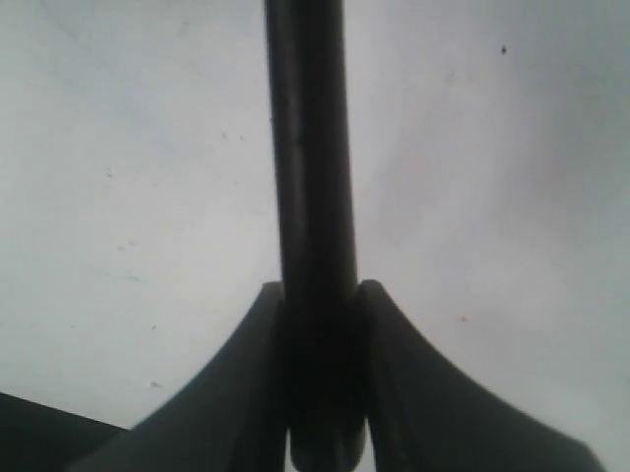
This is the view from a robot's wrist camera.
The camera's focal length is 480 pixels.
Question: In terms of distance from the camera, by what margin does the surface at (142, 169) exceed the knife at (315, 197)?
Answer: Around 1.8 inches

